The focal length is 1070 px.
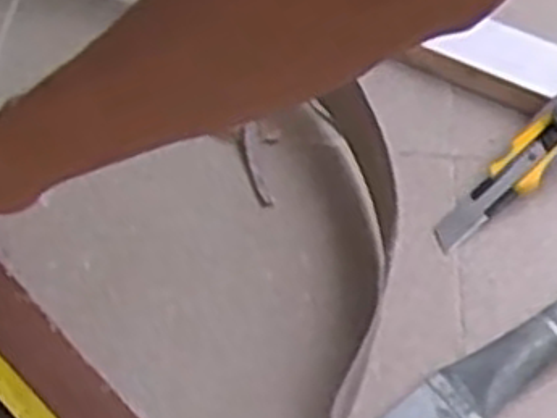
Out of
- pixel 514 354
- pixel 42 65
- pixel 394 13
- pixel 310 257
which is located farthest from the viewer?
pixel 42 65

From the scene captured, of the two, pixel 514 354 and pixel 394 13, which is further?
pixel 514 354

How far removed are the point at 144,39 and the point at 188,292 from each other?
0.202 meters

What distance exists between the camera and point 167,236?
0.626m

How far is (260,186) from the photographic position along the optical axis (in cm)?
64.7

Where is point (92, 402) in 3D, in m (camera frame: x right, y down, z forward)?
(-0.094, 0.098, 0.548)

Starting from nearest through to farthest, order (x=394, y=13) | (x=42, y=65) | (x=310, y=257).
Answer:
(x=394, y=13), (x=310, y=257), (x=42, y=65)

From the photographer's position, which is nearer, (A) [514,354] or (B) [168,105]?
(B) [168,105]

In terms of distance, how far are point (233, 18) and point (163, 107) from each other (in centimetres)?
6.4

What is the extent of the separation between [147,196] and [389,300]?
158mm

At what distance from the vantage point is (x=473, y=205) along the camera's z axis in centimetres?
63.7

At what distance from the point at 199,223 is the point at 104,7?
19.9 centimetres

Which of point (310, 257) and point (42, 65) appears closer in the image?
point (310, 257)

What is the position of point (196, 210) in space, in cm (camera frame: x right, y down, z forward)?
(-4.9, 0.1, 64.0)

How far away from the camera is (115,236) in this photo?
62.2 centimetres

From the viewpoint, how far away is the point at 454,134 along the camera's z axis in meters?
0.684

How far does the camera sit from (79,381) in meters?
0.554

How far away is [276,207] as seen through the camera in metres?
0.638

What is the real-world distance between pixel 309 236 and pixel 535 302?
0.134 metres

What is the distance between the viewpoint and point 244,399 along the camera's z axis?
1.821 feet

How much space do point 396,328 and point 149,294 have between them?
0.449 feet

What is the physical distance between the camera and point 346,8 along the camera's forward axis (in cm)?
36.3

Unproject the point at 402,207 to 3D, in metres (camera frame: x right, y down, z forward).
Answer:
(0.074, -0.001, 0.639)
